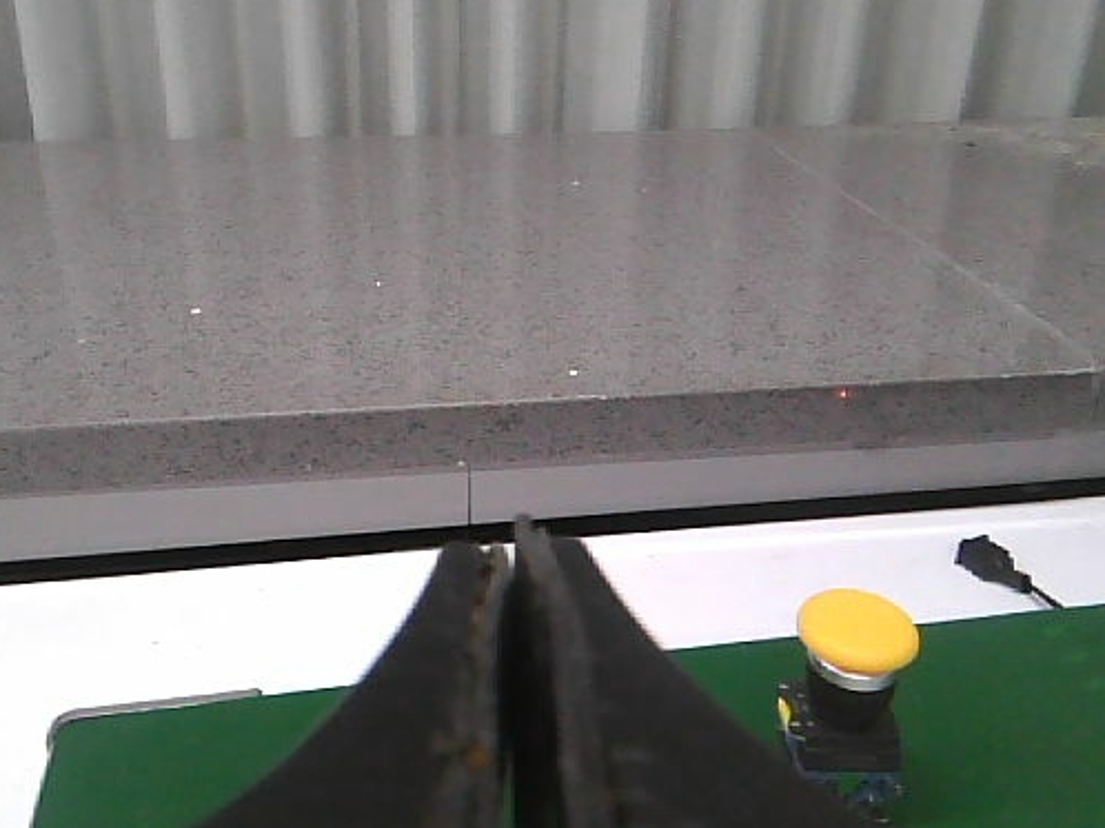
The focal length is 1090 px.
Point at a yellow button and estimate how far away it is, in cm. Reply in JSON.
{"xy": [855, 631], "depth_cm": 34.8}
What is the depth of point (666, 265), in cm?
79.9
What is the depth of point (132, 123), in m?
1.110
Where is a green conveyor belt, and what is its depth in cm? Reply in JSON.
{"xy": [1059, 726], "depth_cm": 41.6}
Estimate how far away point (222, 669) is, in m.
0.543
